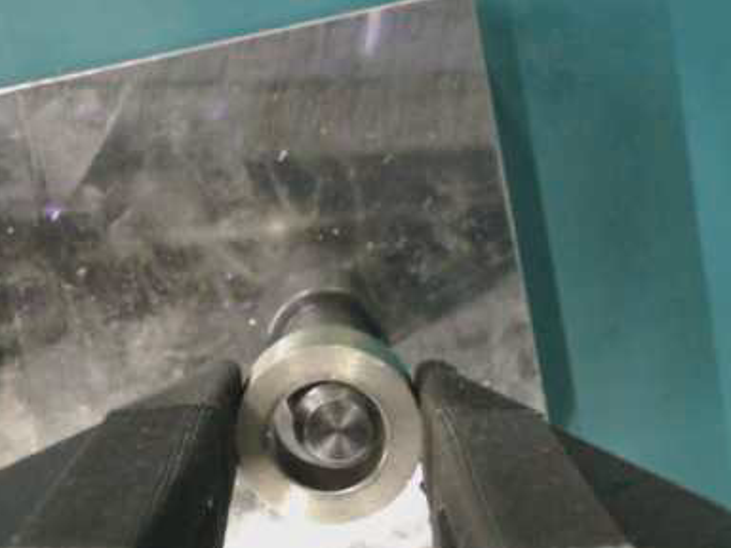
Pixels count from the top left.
<question>Judge whether the spot at x=301, y=535 lies more than 10 cm away from the camera. Reply YES or NO.</question>
<answer>YES.</answer>
<question>What's the length of the vector from the spot at x=271, y=124 to the spot at x=147, y=156?</question>
<answer>2.1 cm.</answer>
<question>I'm trying to figure out if the spot at x=265, y=408 or the spot at x=147, y=156 is closer to the camera. Which?</question>
<answer>The spot at x=265, y=408.</answer>
<question>What distance is the spot at x=604, y=67 from the camera at?</question>
<answer>23.3 cm.</answer>
<question>How much distance separates the camera from the spot at x=10, y=4?</question>
<answer>22.2 cm.</answer>
<question>Let me know the depth of the spot at x=37, y=250.</question>
<answer>20.7 cm.</answer>
<question>At what distance from the camera does the spot at x=271, y=124 appear?</question>
<answer>20.5 cm.</answer>
